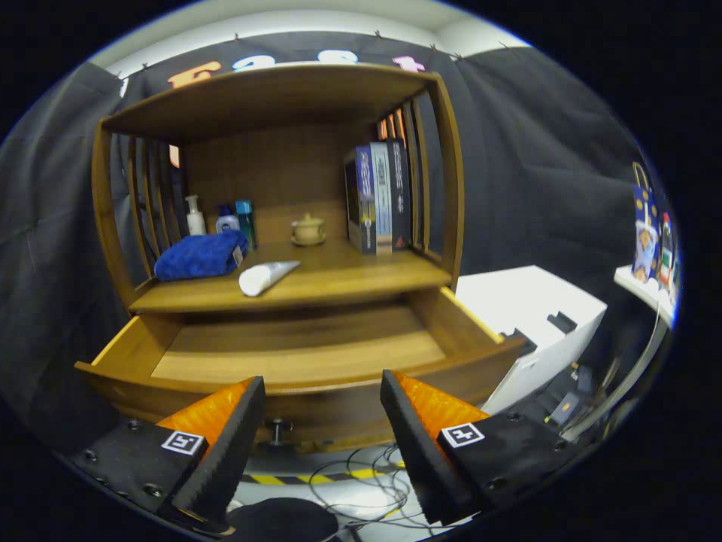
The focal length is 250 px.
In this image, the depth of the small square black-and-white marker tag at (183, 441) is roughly 1.9 inches.
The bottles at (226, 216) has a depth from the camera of 22.3 inches.
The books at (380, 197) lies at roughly 18.7 inches from the camera.
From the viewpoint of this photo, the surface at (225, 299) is 13.0 inches away.
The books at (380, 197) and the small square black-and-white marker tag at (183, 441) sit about 19.7 inches from each other.
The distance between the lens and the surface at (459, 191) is 13.3 inches.
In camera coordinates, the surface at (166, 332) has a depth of 15.3 inches.
